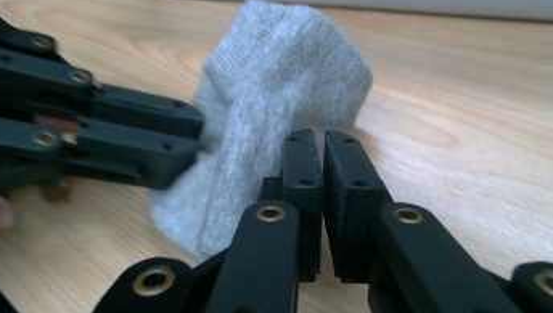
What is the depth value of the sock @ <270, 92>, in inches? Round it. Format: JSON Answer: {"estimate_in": 4}
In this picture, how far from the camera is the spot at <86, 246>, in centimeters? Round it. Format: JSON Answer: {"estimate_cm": 15}
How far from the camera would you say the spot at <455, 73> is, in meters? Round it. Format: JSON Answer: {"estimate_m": 0.14}
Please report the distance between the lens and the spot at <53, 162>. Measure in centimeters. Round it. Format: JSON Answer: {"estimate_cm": 11}
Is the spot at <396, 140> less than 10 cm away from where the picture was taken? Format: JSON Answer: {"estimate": false}
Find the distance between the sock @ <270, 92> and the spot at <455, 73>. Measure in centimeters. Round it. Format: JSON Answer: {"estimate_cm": 9}
